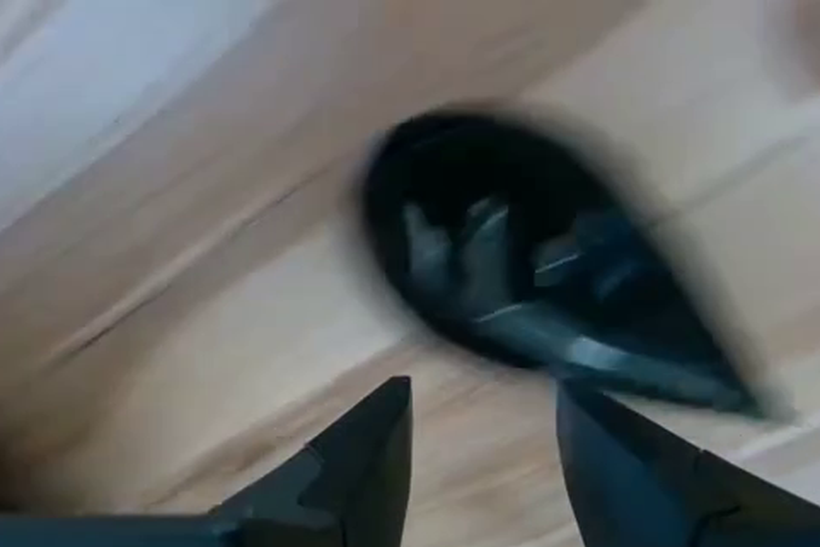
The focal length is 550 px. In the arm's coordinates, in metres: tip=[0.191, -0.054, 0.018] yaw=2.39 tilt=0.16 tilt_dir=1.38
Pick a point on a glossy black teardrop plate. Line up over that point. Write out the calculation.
Glossy black teardrop plate: at (551, 275)
Spot straight below the gripper: (482, 362)
Offset right in the picture ≈ 0.014 m
Offset up in the picture ≈ 0.020 m
Picture right, in the arm's axes = (cos(yaw), sin(yaw)) = (cos(2.39), sin(2.39)) = (-0.731, 0.683)
Picture up, in the arm's axes = (-sin(yaw), cos(yaw)) = (-0.683, -0.731)
Move = offset right × picture right + offset up × picture up = 0.014 × (-0.731, 0.683) + 0.020 × (-0.683, -0.731) = (-0.024, -0.005) m
New position = tip + move = (0.191, -0.054) + (-0.024, -0.005) = (0.167, -0.059) m
Length of the move = √((-0.024)² + (-0.005)²) = 0.025 m
Already lined up (within 0.02 m)? 0.025 ≥ 0.02, so no
